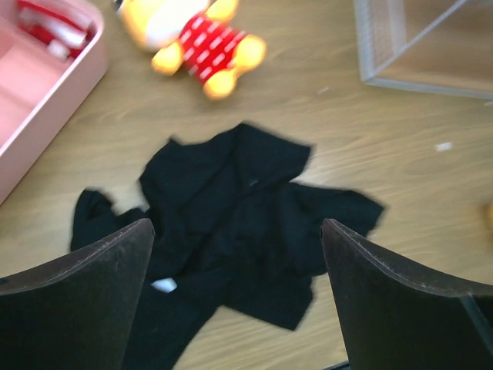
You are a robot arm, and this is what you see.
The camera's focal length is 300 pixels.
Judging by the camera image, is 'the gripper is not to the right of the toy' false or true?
false

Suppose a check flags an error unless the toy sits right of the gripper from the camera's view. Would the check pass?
no

